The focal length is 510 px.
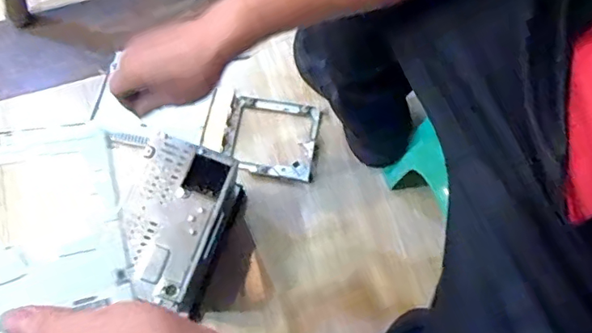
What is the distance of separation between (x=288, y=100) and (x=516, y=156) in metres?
0.472

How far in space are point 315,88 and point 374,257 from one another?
276 millimetres

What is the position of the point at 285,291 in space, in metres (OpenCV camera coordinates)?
(-0.015, 0.176, 0.719)

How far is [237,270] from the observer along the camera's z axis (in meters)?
0.727

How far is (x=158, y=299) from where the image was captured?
53.0 centimetres

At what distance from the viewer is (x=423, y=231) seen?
2.412ft

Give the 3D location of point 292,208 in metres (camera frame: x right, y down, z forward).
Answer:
(-0.005, 0.061, 0.753)

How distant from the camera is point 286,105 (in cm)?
80.3

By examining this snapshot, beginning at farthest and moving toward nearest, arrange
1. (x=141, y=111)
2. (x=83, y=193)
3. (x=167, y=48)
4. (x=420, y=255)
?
(x=420, y=255)
(x=141, y=111)
(x=167, y=48)
(x=83, y=193)

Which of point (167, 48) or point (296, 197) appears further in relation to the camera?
point (296, 197)

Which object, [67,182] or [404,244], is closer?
[67,182]

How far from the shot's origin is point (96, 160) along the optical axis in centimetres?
31.9

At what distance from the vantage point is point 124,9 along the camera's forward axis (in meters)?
0.874

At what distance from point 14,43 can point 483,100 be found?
0.764 metres

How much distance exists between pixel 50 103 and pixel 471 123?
668mm

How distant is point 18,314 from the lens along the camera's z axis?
0.263 metres

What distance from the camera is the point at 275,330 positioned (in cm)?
69.9

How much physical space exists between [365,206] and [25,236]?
1.734 feet

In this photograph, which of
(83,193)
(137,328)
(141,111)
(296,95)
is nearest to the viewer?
(137,328)

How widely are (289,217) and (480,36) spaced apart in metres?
0.425

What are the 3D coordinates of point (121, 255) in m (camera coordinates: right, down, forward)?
(-0.102, 0.052, 0.299)

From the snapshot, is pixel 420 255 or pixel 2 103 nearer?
pixel 420 255

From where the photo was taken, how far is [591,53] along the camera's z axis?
35.1 centimetres
